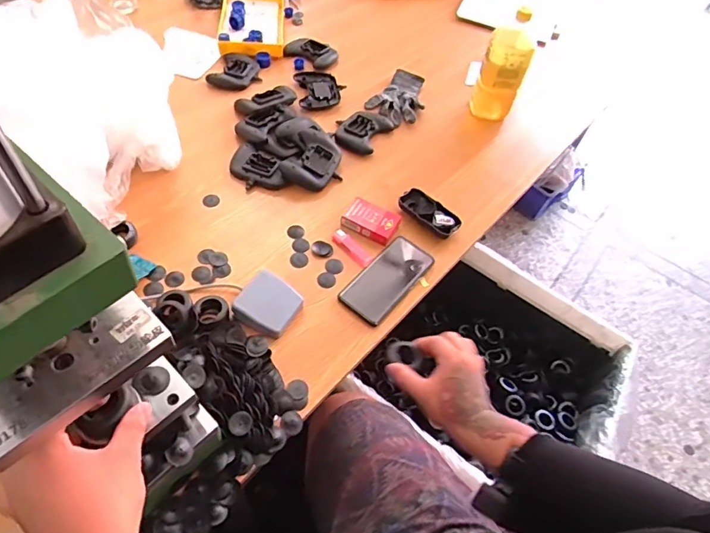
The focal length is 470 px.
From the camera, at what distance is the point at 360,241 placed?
784mm

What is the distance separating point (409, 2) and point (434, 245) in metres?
0.941

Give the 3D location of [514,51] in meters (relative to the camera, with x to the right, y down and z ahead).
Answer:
(0.297, -0.402, 0.901)

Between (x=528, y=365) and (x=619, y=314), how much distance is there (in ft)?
2.053

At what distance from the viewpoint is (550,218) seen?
6.154 feet

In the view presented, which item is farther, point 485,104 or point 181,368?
point 485,104

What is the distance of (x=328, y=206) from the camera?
2.735 ft

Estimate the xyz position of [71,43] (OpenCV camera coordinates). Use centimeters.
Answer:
(-43.6, -34.2, 70.6)

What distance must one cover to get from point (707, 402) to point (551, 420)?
0.746 meters

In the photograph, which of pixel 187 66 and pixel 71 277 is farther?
pixel 187 66

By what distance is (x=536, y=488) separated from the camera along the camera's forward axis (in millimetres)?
532

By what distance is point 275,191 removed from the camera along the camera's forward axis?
2.744 ft

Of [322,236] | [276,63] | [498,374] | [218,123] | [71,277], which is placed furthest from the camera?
[498,374]

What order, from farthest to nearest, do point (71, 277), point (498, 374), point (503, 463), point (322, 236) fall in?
point (498, 374) → point (322, 236) → point (503, 463) → point (71, 277)

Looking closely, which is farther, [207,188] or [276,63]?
[276,63]

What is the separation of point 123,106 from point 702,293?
186.0 centimetres

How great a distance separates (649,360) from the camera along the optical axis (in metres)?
1.545

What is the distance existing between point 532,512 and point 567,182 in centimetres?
151.7

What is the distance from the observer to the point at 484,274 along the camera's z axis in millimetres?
1235

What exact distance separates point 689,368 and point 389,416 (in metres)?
1.217

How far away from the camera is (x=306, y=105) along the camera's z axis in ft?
3.266

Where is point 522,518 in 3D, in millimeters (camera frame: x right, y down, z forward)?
(184, 278, 537)

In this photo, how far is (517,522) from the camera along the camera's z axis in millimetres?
542
